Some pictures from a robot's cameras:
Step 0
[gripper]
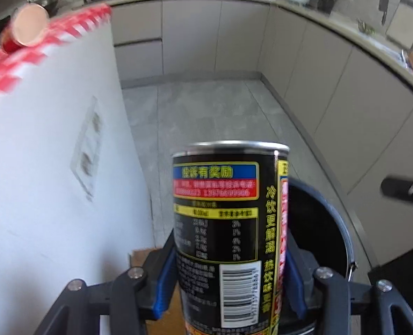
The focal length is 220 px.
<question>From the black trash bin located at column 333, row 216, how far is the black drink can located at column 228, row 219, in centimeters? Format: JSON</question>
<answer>{"result_cm": 26.4}</answer>
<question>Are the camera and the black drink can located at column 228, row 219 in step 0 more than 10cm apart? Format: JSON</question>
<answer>{"result": false}</answer>
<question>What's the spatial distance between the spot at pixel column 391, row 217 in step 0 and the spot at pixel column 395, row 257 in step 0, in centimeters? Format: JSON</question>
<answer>{"result_cm": 19.8}</answer>
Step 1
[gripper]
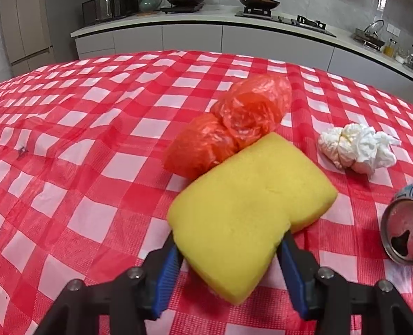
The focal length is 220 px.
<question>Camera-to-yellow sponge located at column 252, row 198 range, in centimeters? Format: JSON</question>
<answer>{"result_cm": 11.3}</answer>
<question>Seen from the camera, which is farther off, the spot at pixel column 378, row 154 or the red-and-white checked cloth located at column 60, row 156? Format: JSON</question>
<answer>{"result": "red-and-white checked cloth located at column 60, row 156"}</answer>
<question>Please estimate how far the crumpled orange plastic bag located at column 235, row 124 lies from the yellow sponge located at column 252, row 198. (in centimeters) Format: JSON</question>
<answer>{"result_cm": 4.7}</answer>
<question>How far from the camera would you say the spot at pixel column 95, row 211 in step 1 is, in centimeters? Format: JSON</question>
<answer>{"result_cm": 14.4}</answer>
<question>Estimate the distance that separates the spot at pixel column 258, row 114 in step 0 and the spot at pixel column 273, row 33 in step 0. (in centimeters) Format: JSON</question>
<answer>{"result_cm": 68.9}</answer>
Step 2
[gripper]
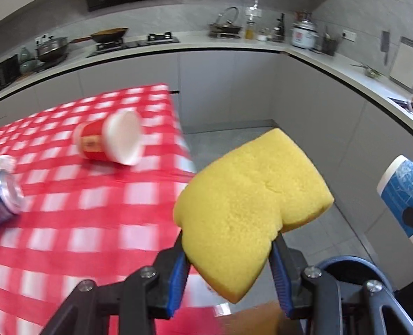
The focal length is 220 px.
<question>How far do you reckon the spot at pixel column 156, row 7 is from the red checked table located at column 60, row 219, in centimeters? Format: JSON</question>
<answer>{"result_cm": 201.8}</answer>
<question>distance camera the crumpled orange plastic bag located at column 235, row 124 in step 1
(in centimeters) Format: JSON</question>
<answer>{"result_cm": 13.1}</answer>
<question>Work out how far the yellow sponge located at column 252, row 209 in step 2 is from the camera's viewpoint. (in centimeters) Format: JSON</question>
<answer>{"result_cm": 10.4}</answer>
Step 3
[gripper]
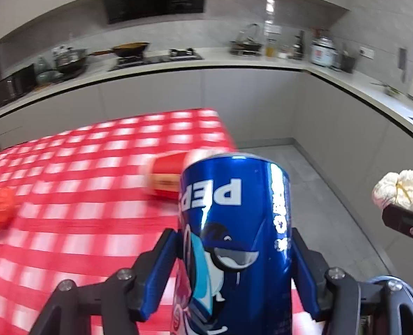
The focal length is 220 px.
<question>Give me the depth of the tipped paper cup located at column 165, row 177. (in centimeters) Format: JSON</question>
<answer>{"result_cm": 24.5}</answer>
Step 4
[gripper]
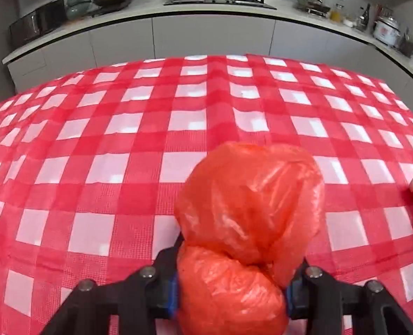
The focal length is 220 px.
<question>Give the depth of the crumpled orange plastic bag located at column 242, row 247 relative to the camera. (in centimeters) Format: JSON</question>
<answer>{"result_cm": 7.6}</answer>
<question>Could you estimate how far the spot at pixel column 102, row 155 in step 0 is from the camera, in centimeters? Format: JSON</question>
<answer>{"result_cm": 40.6}</answer>
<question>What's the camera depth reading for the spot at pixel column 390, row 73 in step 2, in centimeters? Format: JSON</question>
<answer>{"result_cm": 101.5}</answer>
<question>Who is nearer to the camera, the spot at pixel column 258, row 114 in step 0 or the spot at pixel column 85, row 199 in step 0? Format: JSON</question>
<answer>{"result": "spot at pixel column 85, row 199 in step 0"}</answer>
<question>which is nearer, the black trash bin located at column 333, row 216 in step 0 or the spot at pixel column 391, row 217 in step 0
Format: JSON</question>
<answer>{"result": "black trash bin located at column 333, row 216 in step 0"}</answer>
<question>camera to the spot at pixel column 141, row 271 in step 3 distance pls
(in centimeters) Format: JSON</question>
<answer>{"result_cm": 7.5}</answer>
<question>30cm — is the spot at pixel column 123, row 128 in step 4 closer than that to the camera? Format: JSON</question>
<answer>{"result": true}</answer>
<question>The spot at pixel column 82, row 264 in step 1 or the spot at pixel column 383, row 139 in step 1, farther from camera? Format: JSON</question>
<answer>{"result": "spot at pixel column 383, row 139 in step 1"}</answer>
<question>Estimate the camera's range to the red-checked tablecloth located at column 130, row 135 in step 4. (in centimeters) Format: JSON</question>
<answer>{"result_cm": 18.6}</answer>
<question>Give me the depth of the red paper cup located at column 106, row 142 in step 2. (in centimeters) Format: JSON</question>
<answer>{"result_cm": 23.4}</answer>
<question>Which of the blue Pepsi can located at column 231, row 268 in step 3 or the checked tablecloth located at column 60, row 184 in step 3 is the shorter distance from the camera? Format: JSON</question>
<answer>{"result": "blue Pepsi can"}</answer>
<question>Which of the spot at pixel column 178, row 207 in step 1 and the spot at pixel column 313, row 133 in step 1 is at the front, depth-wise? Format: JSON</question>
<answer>{"result": "spot at pixel column 178, row 207 in step 1"}</answer>
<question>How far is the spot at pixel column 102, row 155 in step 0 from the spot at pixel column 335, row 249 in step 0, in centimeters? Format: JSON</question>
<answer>{"result_cm": 45.3}</answer>
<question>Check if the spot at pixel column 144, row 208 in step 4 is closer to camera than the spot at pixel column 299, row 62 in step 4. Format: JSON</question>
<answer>{"result": true}</answer>
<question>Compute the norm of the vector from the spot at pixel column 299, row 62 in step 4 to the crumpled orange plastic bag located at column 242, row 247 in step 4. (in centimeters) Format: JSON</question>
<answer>{"result_cm": 34.5}</answer>
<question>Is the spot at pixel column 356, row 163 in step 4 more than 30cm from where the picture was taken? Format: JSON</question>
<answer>{"result": false}</answer>
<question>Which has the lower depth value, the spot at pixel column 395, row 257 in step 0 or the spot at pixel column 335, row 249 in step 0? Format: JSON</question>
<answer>{"result": "spot at pixel column 335, row 249 in step 0"}</answer>
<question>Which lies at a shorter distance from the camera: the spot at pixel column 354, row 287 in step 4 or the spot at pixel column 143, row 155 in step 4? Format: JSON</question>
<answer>{"result": "spot at pixel column 354, row 287 in step 4"}</answer>
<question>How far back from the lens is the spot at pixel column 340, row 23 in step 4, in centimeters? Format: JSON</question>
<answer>{"result_cm": 121.1}</answer>
